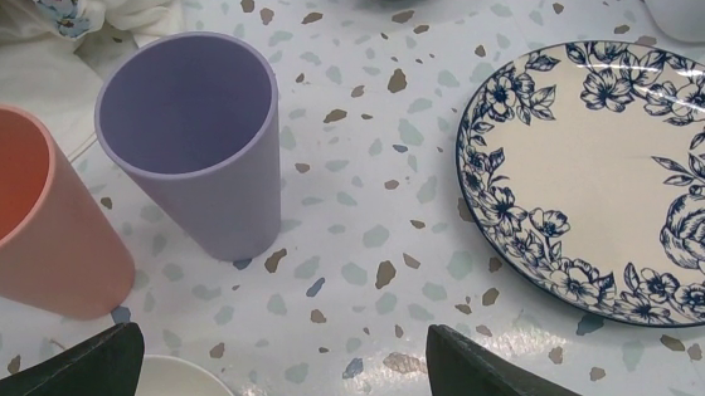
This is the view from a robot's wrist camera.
Prompt: Would a gripper moving from the orange cup at pixel (1, 220) to the purple cup at pixel (185, 115) need to go leftward in the frame?
Response: No.

Prompt: If you read the image row by row starting at the bottom edge, which of the orange cup at pixel (1, 220) or the purple cup at pixel (185, 115) comes up first?
Response: The orange cup.

Prompt: Would tapping the orange cup at pixel (1, 220) from the right move it closer to the middle of the image?
Response: No.

Prompt: A crop window starts centred on the image; to move it farther from the blue-patterned plate at pixel (580, 151), should it slide left or right?
Response: Left.

